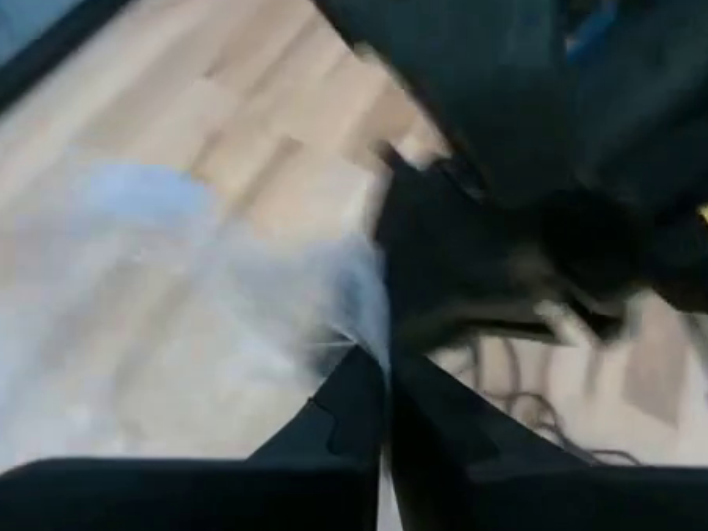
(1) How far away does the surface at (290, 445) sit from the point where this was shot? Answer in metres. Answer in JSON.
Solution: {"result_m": 0.060}
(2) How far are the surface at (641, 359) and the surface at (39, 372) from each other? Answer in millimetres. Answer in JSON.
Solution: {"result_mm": 406}
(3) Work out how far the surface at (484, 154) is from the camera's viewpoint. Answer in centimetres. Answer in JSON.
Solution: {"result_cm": 8.6}
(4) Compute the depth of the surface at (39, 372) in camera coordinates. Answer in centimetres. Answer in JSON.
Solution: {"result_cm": 28.8}
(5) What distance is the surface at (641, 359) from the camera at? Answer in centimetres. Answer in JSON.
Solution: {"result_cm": 37.9}
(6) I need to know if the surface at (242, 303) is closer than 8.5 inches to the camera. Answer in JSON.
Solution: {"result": false}
